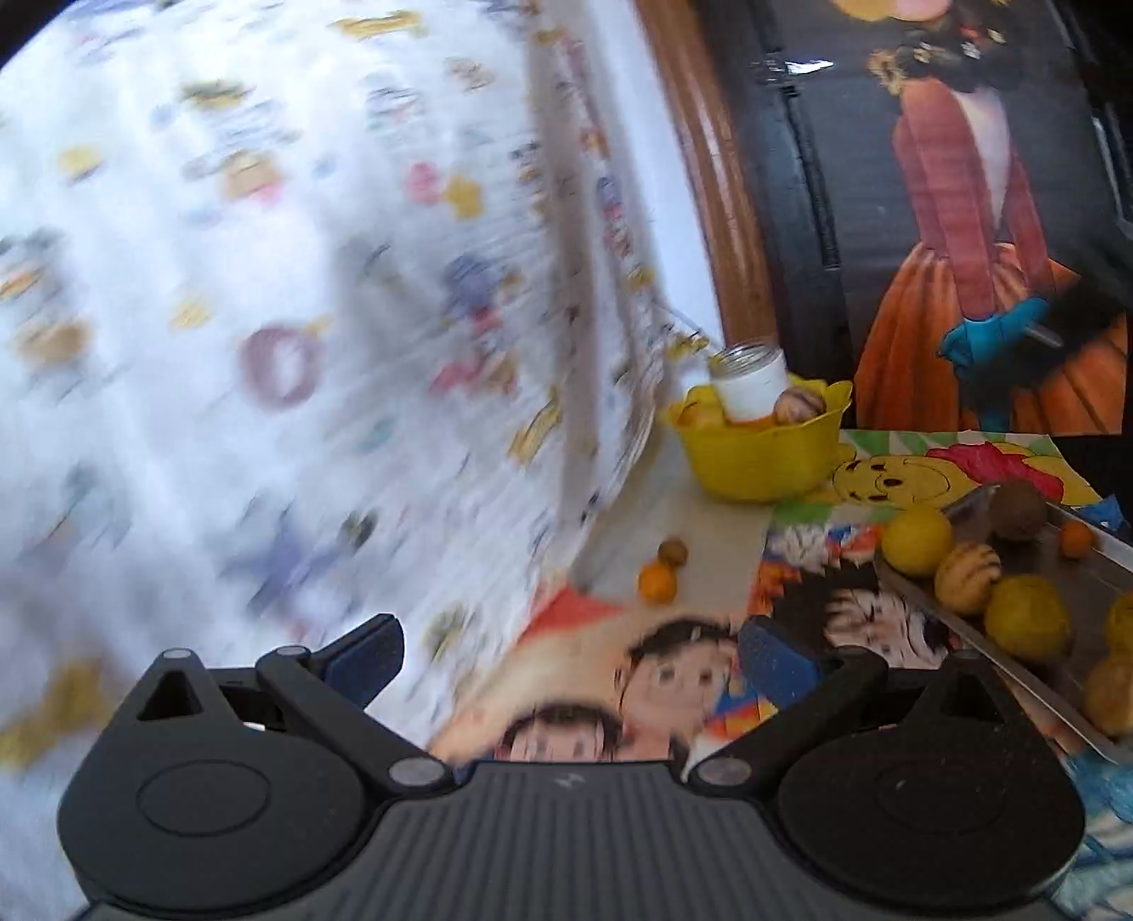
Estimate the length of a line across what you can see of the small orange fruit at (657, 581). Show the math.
Real size ≈ 3.5 cm
Opposite edges: (657, 560), (657, 603)
Apparent size = 603 - 560 = 43 px
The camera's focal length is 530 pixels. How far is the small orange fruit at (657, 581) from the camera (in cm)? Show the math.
Depth = focal length * real size / apparent size = 530 * 3.5 / 43 = 43.1 cm
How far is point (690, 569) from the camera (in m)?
0.457
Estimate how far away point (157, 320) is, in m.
0.139
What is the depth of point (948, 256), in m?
0.630
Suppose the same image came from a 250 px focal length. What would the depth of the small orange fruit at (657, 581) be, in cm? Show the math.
Depth = focal length * real size / apparent size = 250 * 3.5 / 43 = 20.3 cm
